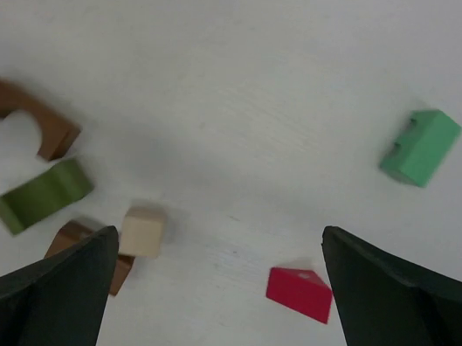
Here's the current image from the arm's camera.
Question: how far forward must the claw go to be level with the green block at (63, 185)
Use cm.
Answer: 7.9 centimeters

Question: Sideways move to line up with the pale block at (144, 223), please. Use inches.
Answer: 2.3 inches to the left

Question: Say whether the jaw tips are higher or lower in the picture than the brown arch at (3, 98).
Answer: Lower

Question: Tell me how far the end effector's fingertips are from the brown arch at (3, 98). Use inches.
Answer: 7.1 inches

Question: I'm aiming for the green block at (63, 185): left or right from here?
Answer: Left

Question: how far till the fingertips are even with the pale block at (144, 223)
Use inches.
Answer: 2.3 inches

